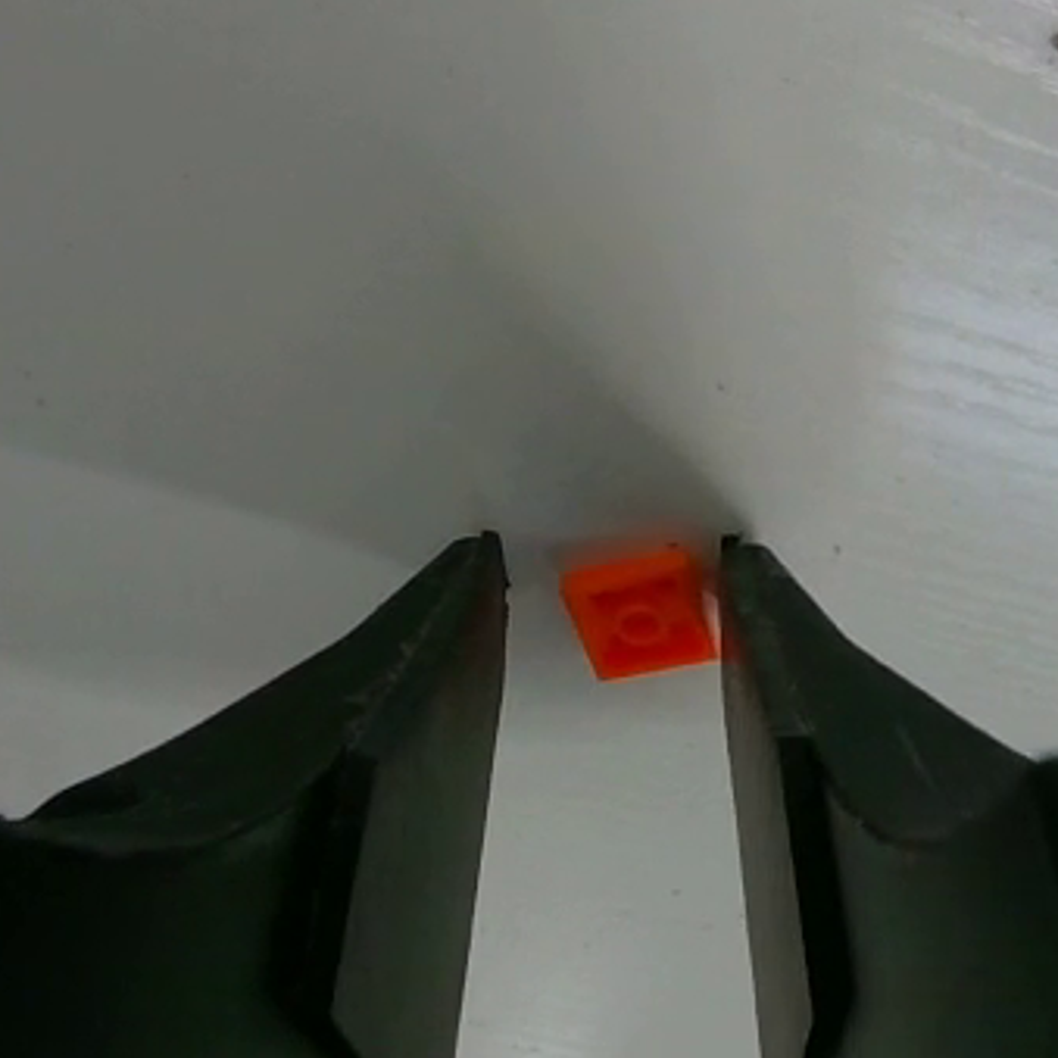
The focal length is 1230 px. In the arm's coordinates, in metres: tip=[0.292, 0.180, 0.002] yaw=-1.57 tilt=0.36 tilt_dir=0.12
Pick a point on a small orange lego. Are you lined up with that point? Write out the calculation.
Small orange lego: pixel (635, 610)
Where the gripper would land: (608, 569)
Offset right in the picture ≈ 0.004 m
Offset up in the picture ≈ -0.002 m
Picture right, in the arm's axes = (cos(yaw), sin(yaw)) = (cos(-1.57), sin(-1.57)) = (0.001, -1.000)
Picture up, in the arm's axes = (-sin(yaw), cos(yaw)) = (1.000, 0.001)
Move = offset right · picture right + offset up · picture up = 0.004 · (0.001, -1.000) + (-0.002) · (1.000, 0.001) = (-0.002, -0.004) m
New position = tip + move = (0.292, 0.180) + (-0.002, -0.004) = (0.290, 0.176) m
Distance to move = √((-0.002)² + (-0.004)²) = 0.004 m
Lined up (within 0.02 m)? 0.004 < 0.02, so yes
